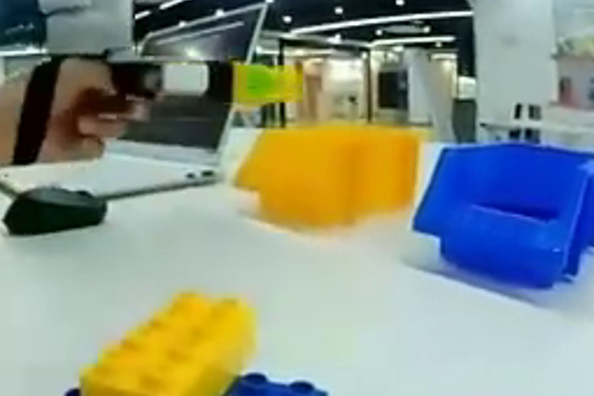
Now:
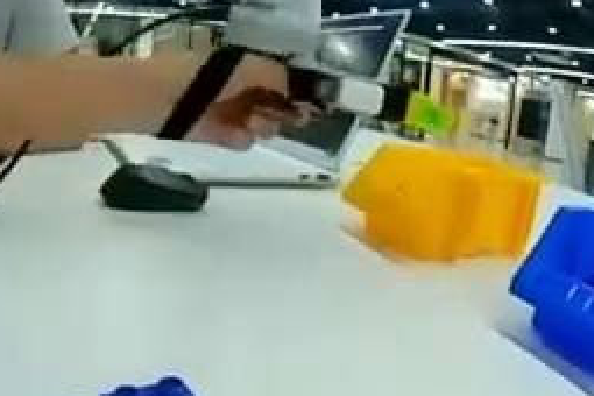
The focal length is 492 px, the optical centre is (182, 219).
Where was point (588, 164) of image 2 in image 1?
[454, 121]
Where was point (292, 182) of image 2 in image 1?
[180, 183]
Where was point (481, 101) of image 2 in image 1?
[336, 82]
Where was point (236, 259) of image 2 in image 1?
[150, 258]
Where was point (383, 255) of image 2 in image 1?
[285, 228]
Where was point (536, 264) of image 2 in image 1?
[432, 202]
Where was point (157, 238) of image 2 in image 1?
[68, 255]
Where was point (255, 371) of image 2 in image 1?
hidden
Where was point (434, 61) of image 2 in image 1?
[285, 53]
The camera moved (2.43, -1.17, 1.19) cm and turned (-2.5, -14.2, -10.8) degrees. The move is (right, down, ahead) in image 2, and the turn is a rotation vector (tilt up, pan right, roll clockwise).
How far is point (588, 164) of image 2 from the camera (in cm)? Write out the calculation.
Same point in image 1: (454, 121)
Lens distortion: too large to triangulate
Estimated depth ≈ 355.7 cm
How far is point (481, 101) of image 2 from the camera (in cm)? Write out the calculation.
Same point in image 1: (336, 82)
Lens distortion: too large to triangulate
Estimated depth ≈ 441.3 cm
